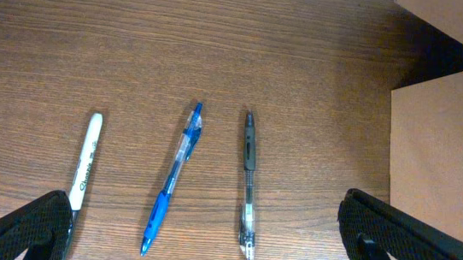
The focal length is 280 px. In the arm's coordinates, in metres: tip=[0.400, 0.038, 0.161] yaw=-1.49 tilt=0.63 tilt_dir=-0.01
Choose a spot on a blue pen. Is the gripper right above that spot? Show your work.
Blue pen: at (193, 128)
Spot straight below the gripper: (196, 172)
Error right in the picture ≈ -0.004 m
Error up in the picture ≈ 0.040 m
Picture right, in the arm's axes = (cos(yaw), sin(yaw)) = (cos(-1.49), sin(-1.49)) = (0.081, -0.997)
Picture up, in the arm's axes = (-sin(yaw), cos(yaw)) = (0.997, 0.081)
Move = error right · picture right + error up · picture up = -0.004 · (0.081, -0.997) + 0.040 · (0.997, 0.081) = (0.040, 0.007) m
Goal = tip + move = (0.400, 0.038) + (0.040, 0.007) = (0.440, 0.045) m
Length of the move = √(0.040² + 0.007²) = 0.041 m
Lined up (within 0.02 m)? 0.041 ≥ 0.02, so no
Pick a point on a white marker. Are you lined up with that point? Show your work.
White marker: at (77, 192)
Spot straight below the gripper: (196, 172)
Error right in the picture ≈ -0.105 m
Error up in the picture ≈ -0.017 m
Picture right, in the arm's axes = (cos(yaw), sin(yaw)) = (cos(-1.49), sin(-1.49)) = (0.081, -0.997)
Picture up, in the arm's axes = (-sin(yaw), cos(yaw)) = (0.997, 0.081)
Move = error right · picture right + error up · picture up = -0.105 · (0.081, -0.997) + (-0.017) · (0.997, 0.081) = (-0.025, 0.103) m
Goal = tip + move = (0.400, 0.038) + (-0.025, 0.103) = (0.375, 0.141) m
Length of the move = √((-0.025)² + 0.103²) = 0.106 m
Lined up (within 0.02 m)? 0.106 ≥ 0.02, so no
